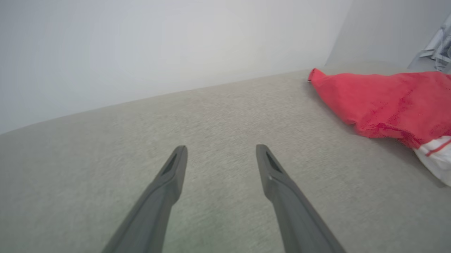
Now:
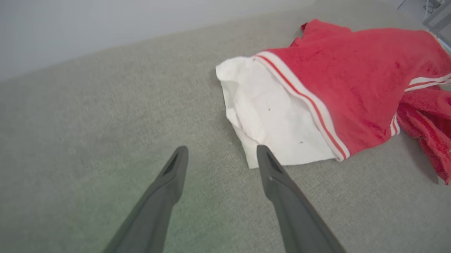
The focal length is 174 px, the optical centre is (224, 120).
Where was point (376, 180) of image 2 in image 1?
[391, 179]
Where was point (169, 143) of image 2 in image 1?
[215, 141]
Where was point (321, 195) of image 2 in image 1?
[339, 185]
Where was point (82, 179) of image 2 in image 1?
[156, 159]
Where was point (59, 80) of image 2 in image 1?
[143, 106]
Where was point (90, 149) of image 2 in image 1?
[162, 143]
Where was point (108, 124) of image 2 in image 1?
[175, 130]
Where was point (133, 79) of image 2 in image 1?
[191, 106]
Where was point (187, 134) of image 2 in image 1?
[228, 137]
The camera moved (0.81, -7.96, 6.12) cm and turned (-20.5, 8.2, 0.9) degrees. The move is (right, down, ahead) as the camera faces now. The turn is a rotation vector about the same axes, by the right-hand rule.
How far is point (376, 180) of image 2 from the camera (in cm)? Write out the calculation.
In image 1: (391, 179)
Lens distortion: too large to triangulate
Estimated depth ≈ 18.9 cm
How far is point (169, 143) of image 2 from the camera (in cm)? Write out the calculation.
In image 1: (215, 141)
Lens distortion: small
With the camera's turn undone = (215, 141) rotated by (20.5, -8.2, -0.9) degrees = (189, 78)
Parallax in y = 78 − 143 = -65 px
Pixels from centre = 78 − 120 = -42 px
Depth = (focal length × move down − pixels from centre × move ahead) / parallax = (174 × (-7.96) − (-42) × 6.12) / (-65) = (-1385.04 − (-257.04)) / (-65) = -1128 / (-65) = 17.4 cm
